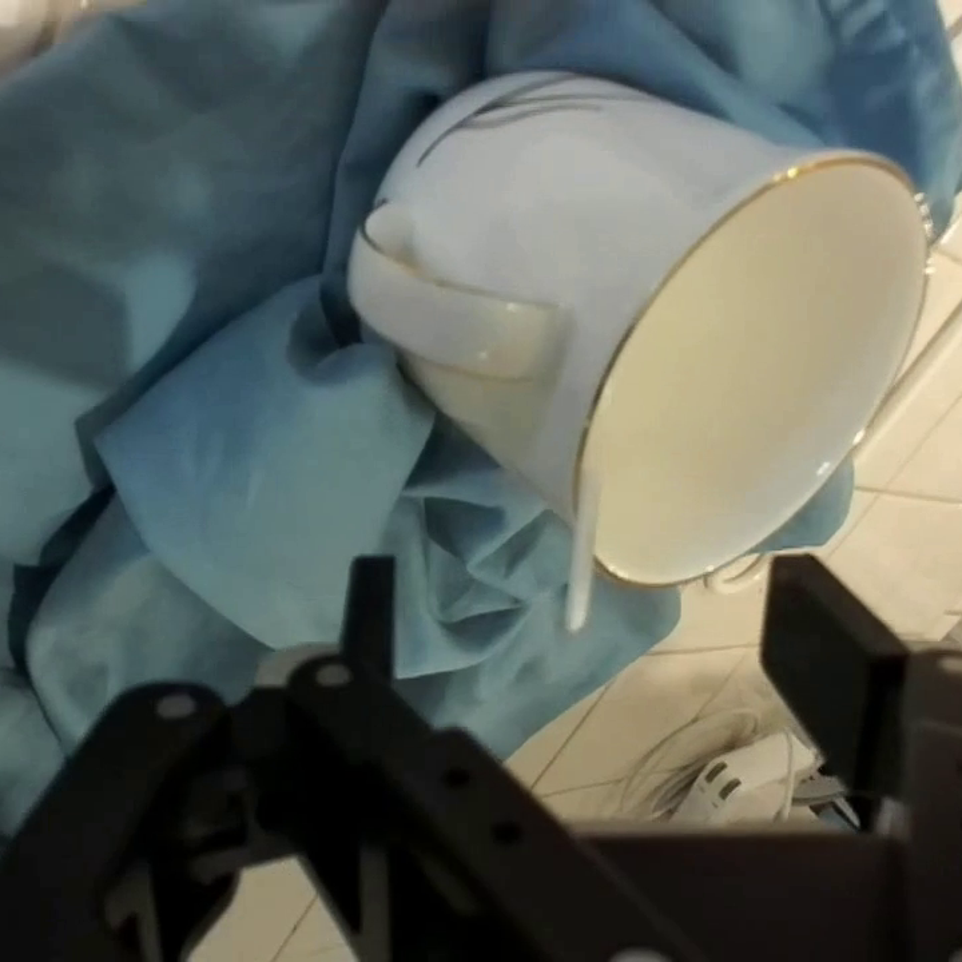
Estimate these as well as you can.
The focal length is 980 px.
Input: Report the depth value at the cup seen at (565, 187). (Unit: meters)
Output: That's 0.175 m.
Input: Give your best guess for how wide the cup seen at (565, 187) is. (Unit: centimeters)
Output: Maybe 7.9 cm.
